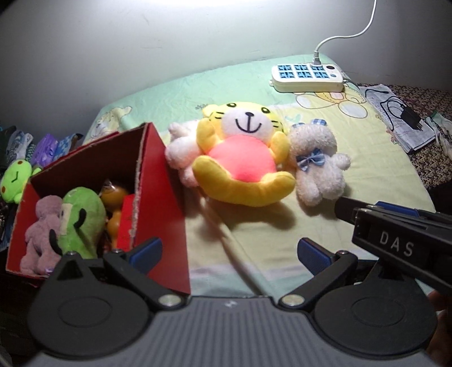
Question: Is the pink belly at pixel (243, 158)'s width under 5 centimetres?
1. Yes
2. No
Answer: 2. No

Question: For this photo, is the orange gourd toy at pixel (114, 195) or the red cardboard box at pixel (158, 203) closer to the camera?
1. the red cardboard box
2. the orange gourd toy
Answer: 1. the red cardboard box

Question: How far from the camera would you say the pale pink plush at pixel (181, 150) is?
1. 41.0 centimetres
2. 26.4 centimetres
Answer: 2. 26.4 centimetres

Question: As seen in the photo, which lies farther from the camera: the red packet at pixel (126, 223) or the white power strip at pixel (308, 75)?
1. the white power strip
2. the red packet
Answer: 1. the white power strip

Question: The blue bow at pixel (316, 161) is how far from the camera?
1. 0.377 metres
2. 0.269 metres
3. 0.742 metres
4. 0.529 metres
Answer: 2. 0.269 metres

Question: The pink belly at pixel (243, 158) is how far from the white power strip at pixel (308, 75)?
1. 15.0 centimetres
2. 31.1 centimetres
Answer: 2. 31.1 centimetres

